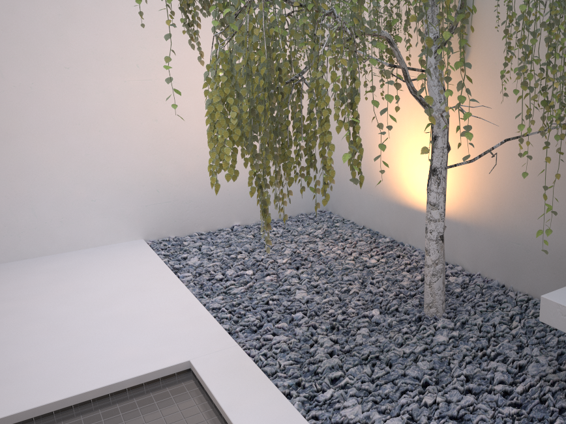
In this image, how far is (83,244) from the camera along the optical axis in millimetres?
4409

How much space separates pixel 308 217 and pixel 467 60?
2.25 m

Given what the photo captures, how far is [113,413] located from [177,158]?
8.16 ft

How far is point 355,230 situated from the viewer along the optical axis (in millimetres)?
4326

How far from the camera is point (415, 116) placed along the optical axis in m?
3.57

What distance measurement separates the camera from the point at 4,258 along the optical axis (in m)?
4.26

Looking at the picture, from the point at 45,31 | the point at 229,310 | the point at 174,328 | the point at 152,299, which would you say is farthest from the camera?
the point at 45,31

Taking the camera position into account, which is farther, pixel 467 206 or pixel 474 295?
pixel 467 206

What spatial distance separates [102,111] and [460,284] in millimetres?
2727

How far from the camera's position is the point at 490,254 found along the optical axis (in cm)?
305

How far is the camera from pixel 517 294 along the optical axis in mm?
2836

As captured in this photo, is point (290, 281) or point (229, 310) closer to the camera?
point (229, 310)

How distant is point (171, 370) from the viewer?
254 centimetres

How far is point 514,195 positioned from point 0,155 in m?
3.22

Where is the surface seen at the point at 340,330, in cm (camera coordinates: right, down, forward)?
(28, 58, 271)

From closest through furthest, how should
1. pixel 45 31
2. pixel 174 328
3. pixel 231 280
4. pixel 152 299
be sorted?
1. pixel 174 328
2. pixel 152 299
3. pixel 231 280
4. pixel 45 31

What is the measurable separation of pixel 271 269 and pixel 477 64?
1789 millimetres

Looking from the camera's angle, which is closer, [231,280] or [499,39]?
[499,39]

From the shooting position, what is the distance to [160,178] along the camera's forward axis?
451 cm

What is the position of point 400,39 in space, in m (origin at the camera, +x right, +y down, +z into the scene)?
(0.60, -0.93, 2.95)

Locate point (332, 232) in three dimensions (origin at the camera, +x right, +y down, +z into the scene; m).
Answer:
(0.38, 0.16, 4.42)

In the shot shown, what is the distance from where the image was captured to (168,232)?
15.1 feet

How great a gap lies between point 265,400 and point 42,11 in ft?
10.0
